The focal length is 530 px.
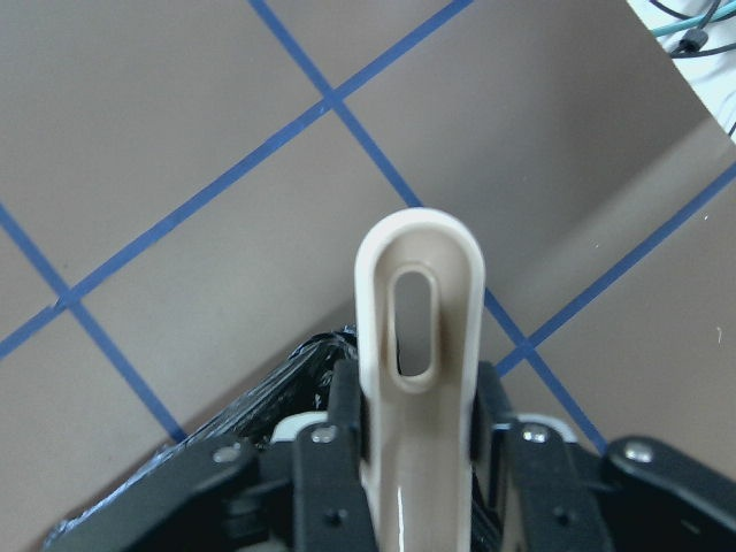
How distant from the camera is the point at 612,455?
0.339 feet

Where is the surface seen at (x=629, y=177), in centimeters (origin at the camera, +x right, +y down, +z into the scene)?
(19.7, -7.4, 40.9)

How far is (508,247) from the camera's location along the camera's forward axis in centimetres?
39.8

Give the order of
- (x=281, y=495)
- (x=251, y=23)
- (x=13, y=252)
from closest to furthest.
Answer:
(x=281, y=495) < (x=13, y=252) < (x=251, y=23)

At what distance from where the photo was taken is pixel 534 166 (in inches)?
15.87

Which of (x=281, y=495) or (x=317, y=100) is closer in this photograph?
(x=281, y=495)

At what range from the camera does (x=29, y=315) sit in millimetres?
363

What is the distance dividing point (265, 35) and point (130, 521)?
0.379 meters

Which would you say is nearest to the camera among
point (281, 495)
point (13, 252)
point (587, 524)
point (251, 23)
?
point (587, 524)

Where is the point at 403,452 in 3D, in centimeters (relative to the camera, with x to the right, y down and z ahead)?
(0.9, 5.6, 16.6)

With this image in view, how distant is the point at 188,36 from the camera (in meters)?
0.387

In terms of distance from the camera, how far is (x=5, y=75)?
373mm

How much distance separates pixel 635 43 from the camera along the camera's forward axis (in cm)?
41.4

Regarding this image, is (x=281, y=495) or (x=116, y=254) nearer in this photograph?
(x=281, y=495)

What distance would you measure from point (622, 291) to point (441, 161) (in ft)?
0.558

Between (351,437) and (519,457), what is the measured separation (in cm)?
3.3

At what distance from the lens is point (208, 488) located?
0.093 meters

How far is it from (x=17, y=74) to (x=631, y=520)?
0.448 metres

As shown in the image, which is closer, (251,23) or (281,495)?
(281,495)

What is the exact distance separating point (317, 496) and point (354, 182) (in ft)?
1.050

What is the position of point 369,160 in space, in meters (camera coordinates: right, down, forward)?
(-0.002, -0.084, 0.393)

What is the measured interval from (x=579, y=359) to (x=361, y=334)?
304 mm

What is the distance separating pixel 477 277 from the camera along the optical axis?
0.142m
